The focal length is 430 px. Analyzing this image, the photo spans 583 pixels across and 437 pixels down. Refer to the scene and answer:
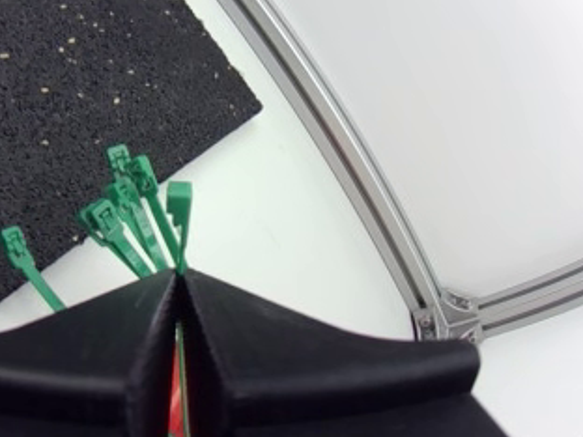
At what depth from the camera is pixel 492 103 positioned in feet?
1.359

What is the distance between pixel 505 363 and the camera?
44.6 centimetres

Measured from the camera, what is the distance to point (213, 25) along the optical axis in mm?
382

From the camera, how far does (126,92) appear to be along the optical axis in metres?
0.246

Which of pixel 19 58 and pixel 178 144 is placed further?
pixel 178 144

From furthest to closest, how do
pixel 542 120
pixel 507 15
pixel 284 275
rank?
pixel 542 120 > pixel 507 15 > pixel 284 275

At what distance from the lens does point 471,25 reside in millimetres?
381

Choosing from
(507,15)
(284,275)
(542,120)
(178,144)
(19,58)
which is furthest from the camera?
(542,120)

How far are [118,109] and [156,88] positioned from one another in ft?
0.136

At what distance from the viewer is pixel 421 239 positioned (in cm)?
52.4

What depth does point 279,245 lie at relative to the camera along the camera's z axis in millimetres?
344

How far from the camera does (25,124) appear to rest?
7.16 inches

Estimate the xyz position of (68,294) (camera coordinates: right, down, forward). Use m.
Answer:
(-0.108, 0.040, 0.188)

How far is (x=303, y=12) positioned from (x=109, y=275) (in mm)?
360

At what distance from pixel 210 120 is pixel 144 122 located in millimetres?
63

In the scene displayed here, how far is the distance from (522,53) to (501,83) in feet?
0.133

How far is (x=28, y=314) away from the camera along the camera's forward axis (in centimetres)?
16.8

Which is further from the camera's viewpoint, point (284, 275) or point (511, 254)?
point (511, 254)

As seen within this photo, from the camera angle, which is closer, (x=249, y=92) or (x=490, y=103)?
(x=249, y=92)

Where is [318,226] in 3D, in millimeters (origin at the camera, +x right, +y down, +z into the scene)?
(26, 8, 406)

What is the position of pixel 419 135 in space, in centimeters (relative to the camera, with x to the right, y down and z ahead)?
(14.8, -8.9, 46.3)

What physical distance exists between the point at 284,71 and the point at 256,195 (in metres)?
0.165

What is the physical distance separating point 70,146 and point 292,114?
280 millimetres
